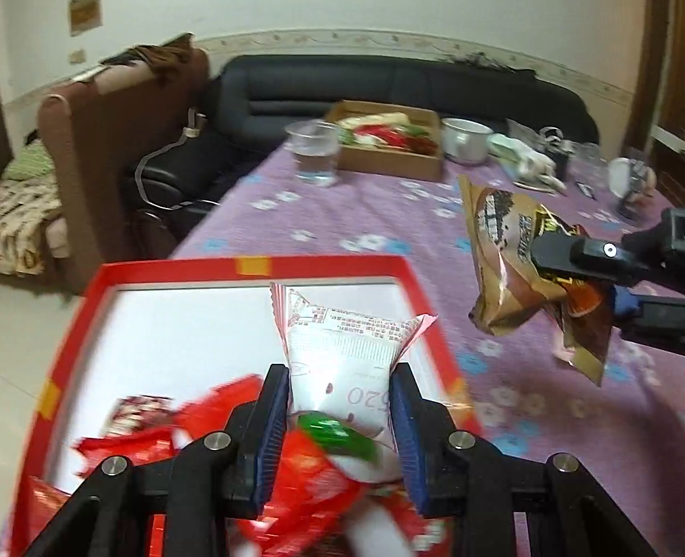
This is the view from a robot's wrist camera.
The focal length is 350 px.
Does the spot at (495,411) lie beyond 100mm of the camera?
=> Yes
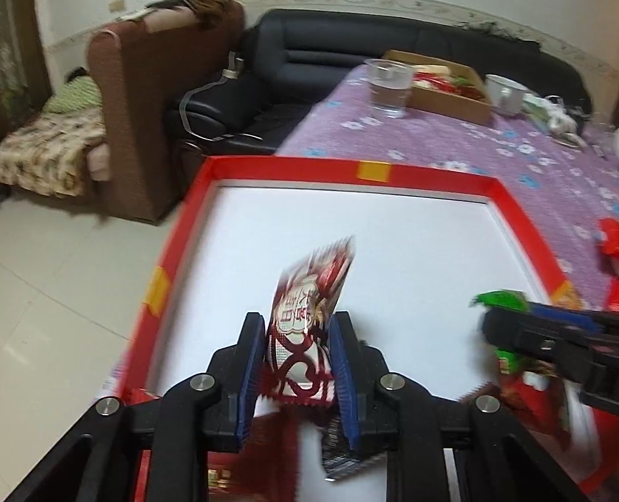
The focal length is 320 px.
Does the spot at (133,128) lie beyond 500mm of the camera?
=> Yes
